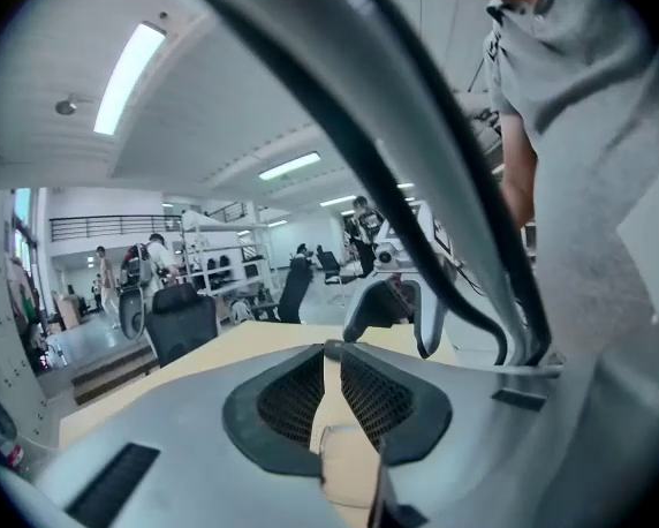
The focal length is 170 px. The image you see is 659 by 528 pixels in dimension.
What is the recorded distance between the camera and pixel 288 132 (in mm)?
2183

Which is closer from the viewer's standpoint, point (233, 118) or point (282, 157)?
point (233, 118)

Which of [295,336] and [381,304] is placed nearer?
[381,304]

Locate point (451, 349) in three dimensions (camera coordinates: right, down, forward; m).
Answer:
(0.400, 0.286, 0.475)

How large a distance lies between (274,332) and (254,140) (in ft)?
9.054

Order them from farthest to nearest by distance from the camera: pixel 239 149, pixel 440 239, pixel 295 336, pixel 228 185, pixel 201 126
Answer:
pixel 228 185 > pixel 239 149 > pixel 201 126 > pixel 295 336 > pixel 440 239

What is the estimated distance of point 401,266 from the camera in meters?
0.225

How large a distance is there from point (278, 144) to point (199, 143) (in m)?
1.186

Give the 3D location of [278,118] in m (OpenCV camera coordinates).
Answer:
(-0.679, -1.920, 1.836)

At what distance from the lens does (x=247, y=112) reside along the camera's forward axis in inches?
62.13

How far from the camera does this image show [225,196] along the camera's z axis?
3.611 meters

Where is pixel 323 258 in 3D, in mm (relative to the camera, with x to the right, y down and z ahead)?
(-122, -101, 3366)

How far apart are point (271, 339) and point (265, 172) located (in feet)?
9.341

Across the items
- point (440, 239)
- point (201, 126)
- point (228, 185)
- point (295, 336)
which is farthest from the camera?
point (228, 185)

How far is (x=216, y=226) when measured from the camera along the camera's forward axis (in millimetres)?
2941

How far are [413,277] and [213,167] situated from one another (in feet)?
12.089

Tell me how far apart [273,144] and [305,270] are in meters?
2.204

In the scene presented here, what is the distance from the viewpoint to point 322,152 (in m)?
2.896

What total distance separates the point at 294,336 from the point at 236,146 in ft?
9.592

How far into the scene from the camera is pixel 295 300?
5.259ft

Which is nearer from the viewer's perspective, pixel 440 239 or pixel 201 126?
pixel 440 239

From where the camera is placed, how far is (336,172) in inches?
156.25

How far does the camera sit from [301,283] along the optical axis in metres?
1.657
